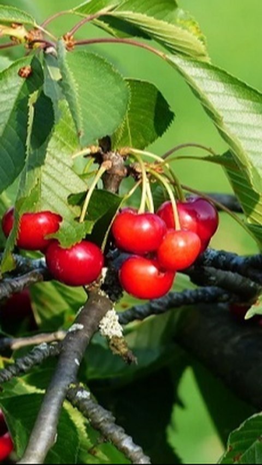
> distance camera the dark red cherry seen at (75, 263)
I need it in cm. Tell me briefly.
The camera is 60.4 centimetres from the dark red cherry seen at (75, 263).
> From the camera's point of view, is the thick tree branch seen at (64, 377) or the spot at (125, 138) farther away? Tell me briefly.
The spot at (125, 138) is the more distant one.
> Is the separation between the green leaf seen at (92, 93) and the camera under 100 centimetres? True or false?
true
